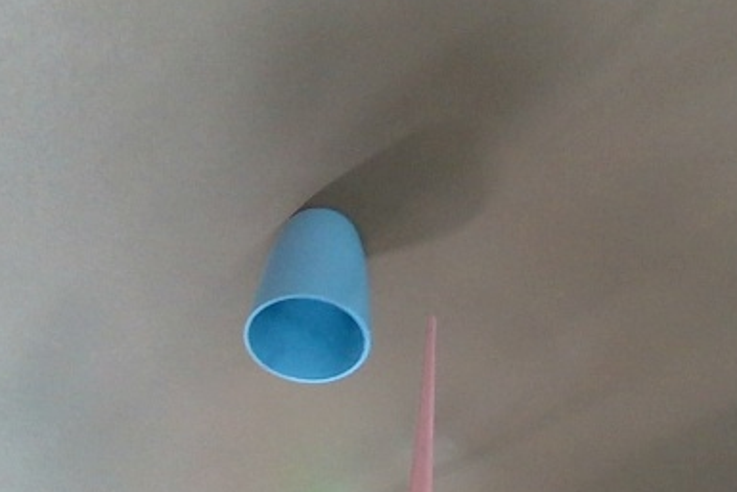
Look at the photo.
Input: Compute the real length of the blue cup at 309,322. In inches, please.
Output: 4.7 in
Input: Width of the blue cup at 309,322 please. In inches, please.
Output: 2.7 in
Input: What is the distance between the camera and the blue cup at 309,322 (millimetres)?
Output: 503 mm
